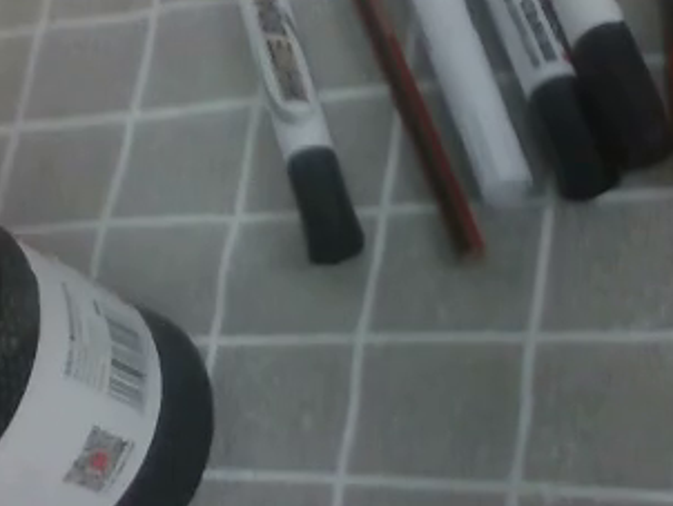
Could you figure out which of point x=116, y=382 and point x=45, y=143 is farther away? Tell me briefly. Probably point x=45, y=143.
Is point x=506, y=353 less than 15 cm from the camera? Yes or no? no
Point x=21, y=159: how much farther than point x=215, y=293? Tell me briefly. 6.0 cm, approximately.
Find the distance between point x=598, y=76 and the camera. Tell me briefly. Its depth is about 34.4 cm.
